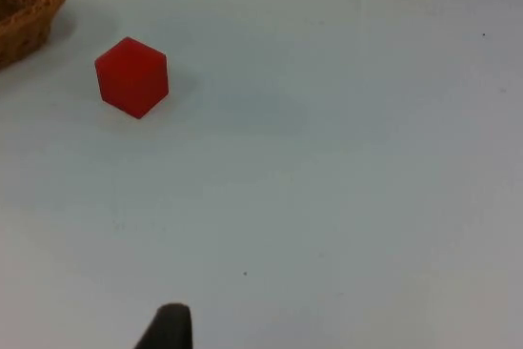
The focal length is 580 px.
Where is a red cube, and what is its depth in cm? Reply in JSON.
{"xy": [132, 70], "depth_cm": 53.5}
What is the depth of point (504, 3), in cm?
69.2
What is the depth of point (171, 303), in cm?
42.9
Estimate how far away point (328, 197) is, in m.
0.496
